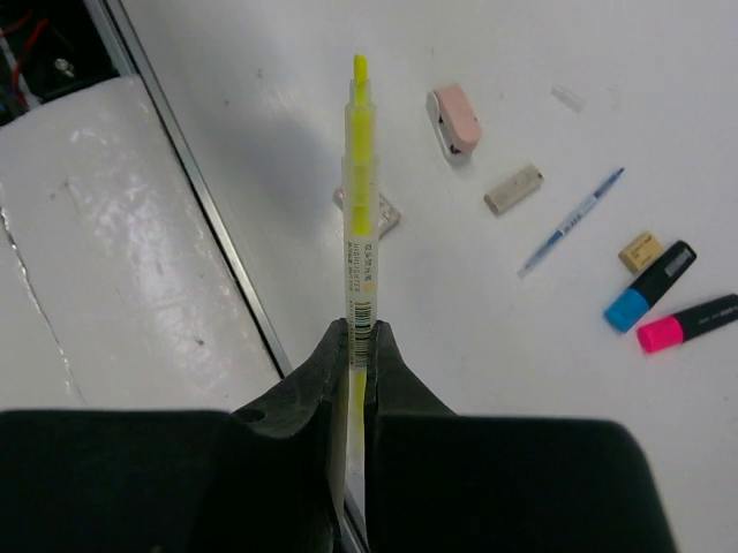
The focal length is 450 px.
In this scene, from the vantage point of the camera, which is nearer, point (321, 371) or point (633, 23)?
point (321, 371)

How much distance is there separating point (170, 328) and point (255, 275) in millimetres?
80

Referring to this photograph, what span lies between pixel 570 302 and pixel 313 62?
1.042 ft

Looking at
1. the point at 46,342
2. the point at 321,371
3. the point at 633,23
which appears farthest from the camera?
the point at 633,23

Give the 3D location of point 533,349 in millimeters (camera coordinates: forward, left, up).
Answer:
(401, -137, -68)

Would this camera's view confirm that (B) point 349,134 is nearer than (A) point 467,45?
Yes

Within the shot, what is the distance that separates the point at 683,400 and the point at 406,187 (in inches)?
12.59

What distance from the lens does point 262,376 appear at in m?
0.370

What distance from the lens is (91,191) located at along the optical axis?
37.0 centimetres

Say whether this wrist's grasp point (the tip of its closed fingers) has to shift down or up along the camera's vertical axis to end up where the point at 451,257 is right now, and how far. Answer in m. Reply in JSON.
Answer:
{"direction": "up", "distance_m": 0.033}

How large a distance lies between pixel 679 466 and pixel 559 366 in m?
0.143

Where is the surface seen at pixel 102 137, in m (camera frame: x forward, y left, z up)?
(0.374, 0.231, 0.113)

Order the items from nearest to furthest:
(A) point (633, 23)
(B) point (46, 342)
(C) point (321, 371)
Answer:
(C) point (321, 371), (B) point (46, 342), (A) point (633, 23)

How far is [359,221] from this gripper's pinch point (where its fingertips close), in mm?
42

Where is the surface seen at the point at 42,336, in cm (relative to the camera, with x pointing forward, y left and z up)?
(36.1, 27.2, -5.2)

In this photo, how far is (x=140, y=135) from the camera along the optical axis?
1.237ft

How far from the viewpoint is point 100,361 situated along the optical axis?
0.360m

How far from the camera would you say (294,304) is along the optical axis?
0.383 metres

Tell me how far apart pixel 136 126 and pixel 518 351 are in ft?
1.249

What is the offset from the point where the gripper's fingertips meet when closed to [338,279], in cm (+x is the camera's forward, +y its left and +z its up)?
(24.0, 2.9, 1.4)

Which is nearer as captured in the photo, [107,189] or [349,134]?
[349,134]

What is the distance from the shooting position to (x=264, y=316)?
14.93 inches

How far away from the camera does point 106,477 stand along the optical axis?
31mm

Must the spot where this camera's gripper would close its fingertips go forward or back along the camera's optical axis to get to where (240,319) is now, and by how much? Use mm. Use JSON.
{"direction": "forward", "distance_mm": 223}

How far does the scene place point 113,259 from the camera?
0.366 metres

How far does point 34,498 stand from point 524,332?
1.321ft

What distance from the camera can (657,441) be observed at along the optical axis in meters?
0.404
